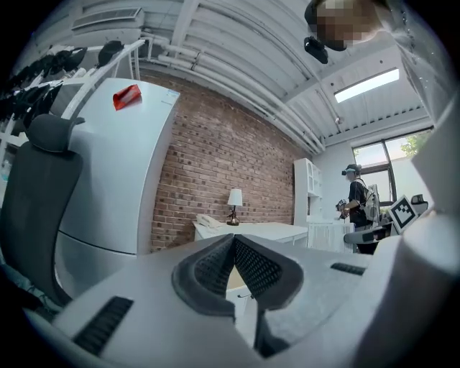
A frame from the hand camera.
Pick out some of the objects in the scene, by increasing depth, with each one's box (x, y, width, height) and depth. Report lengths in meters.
white telephone: [196, 214, 28, 15], 0.863 m
table lamp: [226, 188, 16, 38], 1.089 m
white cabinet: [294, 159, 28, 67], 1.686 m

